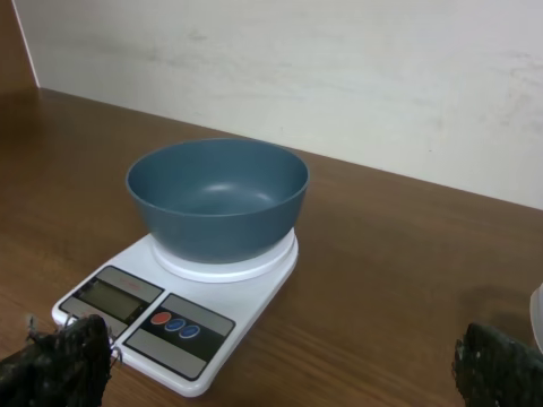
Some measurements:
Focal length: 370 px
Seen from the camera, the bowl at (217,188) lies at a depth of 42.4 centimeters.
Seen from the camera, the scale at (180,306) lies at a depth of 30.4 centimeters.
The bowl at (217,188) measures 13.3 centimeters across.
